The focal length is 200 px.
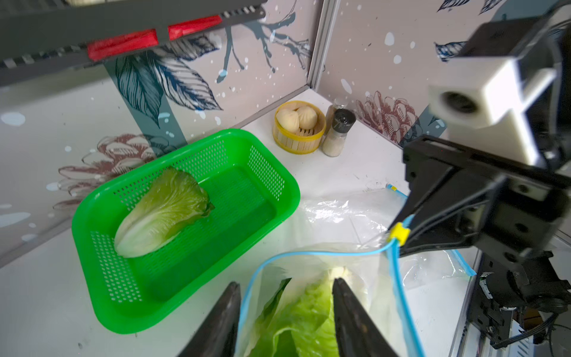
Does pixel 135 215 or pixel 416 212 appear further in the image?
pixel 135 215

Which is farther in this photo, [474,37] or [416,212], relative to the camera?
[416,212]

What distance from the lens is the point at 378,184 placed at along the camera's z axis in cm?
59.0

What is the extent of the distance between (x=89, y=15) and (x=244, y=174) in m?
0.391

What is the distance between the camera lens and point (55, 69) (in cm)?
21.3

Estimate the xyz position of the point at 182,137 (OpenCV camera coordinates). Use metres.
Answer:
(-0.292, -0.099, 0.575)

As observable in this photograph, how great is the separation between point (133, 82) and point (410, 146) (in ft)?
1.706

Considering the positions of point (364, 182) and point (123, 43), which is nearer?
point (123, 43)

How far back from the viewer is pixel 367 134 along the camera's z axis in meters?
0.712

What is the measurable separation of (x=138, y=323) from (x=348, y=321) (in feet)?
1.117

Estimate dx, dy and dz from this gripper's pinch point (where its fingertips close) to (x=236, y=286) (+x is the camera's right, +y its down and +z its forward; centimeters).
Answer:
(-2.1, -0.4, -0.6)

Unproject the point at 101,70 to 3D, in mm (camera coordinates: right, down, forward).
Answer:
(-343, -182, 374)

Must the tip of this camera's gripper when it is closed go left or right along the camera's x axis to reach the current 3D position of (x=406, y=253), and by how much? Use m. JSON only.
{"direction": "right", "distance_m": 0.096}

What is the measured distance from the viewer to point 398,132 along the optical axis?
29.35 inches

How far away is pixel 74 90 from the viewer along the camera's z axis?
0.361 m

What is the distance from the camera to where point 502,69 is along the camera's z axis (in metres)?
0.098

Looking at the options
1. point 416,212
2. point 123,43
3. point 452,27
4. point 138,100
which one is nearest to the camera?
point 416,212

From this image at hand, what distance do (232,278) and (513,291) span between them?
0.571m

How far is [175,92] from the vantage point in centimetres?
50.0

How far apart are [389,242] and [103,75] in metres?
0.529

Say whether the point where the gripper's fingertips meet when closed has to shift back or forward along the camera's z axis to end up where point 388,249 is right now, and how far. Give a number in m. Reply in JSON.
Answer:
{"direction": "forward", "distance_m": 0.038}

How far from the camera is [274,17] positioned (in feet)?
1.961

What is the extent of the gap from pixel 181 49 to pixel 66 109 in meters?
0.245

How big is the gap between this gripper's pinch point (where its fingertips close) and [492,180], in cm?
15.2

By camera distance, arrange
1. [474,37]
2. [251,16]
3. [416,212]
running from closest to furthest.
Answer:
[474,37]
[416,212]
[251,16]

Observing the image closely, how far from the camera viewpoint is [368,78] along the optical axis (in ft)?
2.361

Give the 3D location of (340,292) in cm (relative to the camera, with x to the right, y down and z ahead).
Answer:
(2.4, 4.6, 8.4)
